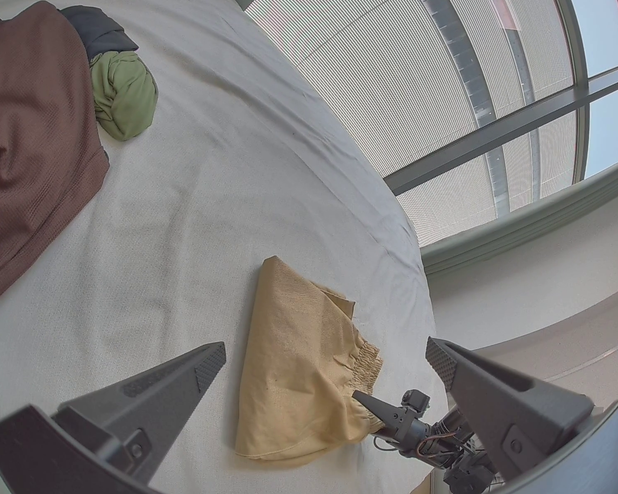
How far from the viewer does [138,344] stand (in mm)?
157

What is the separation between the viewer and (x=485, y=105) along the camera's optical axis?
0.891 metres

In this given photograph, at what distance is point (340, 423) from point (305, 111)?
80.1cm

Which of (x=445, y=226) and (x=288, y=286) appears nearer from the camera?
(x=288, y=286)

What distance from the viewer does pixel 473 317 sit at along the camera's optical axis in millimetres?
1527

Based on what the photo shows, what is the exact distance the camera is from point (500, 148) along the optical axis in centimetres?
97.8

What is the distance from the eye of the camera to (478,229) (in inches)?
56.89

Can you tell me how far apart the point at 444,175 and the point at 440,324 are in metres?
1.318

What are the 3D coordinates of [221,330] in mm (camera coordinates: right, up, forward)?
(-99, -95, 226)

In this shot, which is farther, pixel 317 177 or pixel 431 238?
pixel 431 238

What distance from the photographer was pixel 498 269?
1.513m

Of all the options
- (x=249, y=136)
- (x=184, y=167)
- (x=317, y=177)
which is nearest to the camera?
(x=184, y=167)

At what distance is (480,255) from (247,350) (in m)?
2.045

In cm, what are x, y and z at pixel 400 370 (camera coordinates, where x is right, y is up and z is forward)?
(24.5, -34.0, 50.8)

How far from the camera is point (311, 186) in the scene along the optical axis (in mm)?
487

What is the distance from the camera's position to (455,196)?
1.321 metres

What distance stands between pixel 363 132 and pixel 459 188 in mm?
785

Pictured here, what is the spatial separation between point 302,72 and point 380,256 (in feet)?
3.308

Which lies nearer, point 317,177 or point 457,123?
point 317,177

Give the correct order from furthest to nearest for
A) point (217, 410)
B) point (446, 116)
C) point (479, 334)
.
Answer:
1. point (479, 334)
2. point (446, 116)
3. point (217, 410)

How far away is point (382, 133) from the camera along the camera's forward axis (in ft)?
3.814

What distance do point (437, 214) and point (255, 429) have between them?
5.591 feet

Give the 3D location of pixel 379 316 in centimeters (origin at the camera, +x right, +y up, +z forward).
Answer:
(17.7, -17.9, 51.6)
